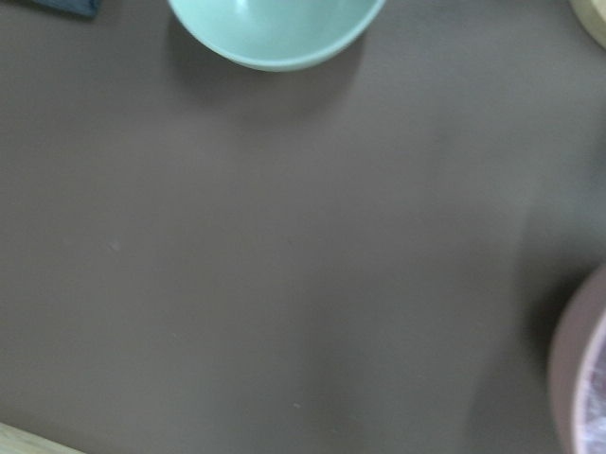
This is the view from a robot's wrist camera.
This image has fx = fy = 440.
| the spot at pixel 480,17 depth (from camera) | 28.9 cm |
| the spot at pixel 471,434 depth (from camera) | 29.6 cm |
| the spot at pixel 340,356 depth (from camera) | 30.1 cm |
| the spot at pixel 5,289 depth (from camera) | 31.5 cm |
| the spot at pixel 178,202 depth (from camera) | 30.6 cm |
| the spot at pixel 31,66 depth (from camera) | 31.1 cm |
